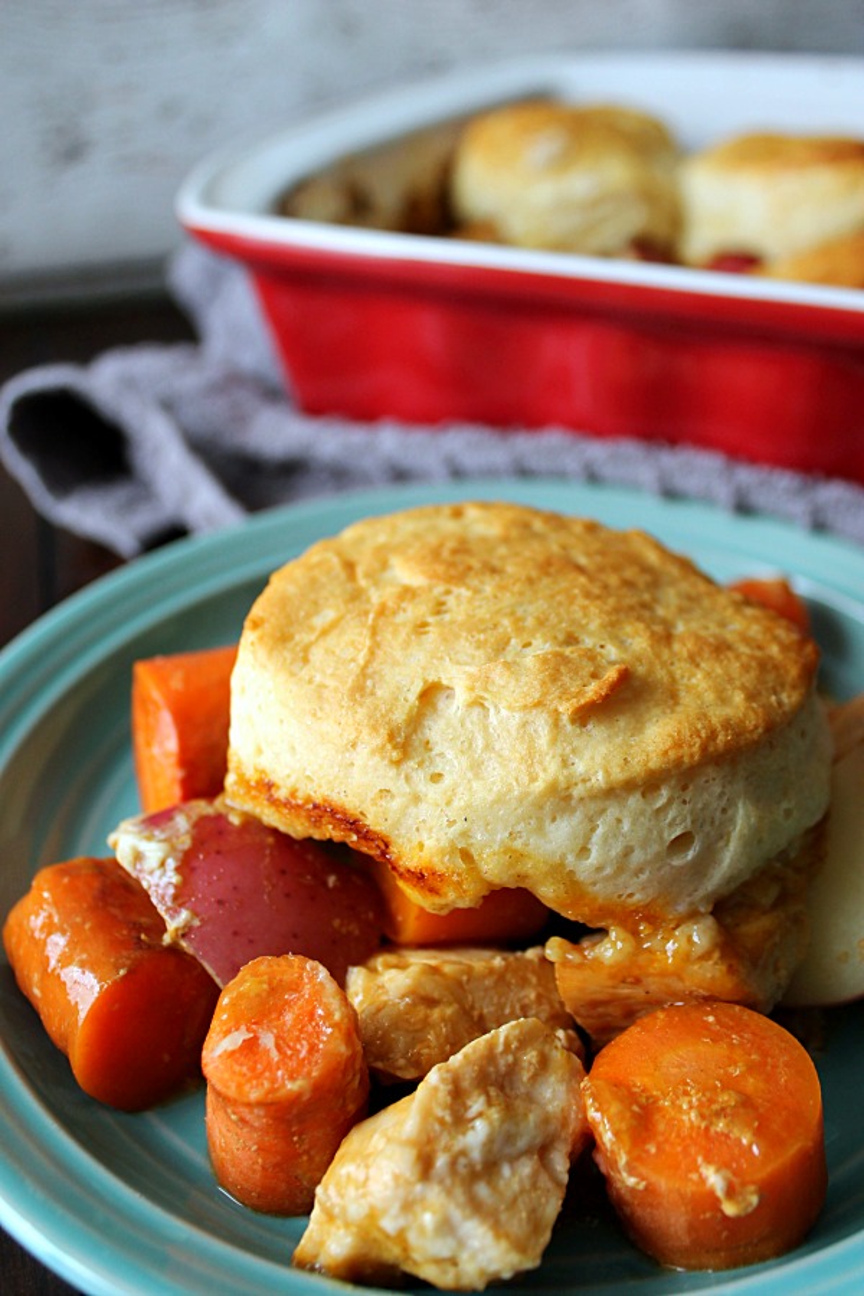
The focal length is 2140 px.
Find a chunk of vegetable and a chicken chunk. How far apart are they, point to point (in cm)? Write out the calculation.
Chunk of vegetable: at (710, 1135), depth: about 24.3 cm
Chicken chunk: at (693, 952), depth: about 26.1 cm
Offset across the image: about 1.8 cm
Depth offset = 26.1 - 24.3 = 1.8 cm
Distance = sqrt(offset across the image^2 + depth offset^2) = sqrt(1.8^2 + 1.8^2) = 2.5 cm
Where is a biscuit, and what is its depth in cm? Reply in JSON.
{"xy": [529, 714], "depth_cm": 26.2}
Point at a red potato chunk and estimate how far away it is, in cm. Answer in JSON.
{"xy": [249, 889], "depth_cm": 27.4}
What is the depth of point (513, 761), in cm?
25.9
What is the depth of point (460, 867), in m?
0.26
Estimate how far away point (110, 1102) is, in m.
0.27
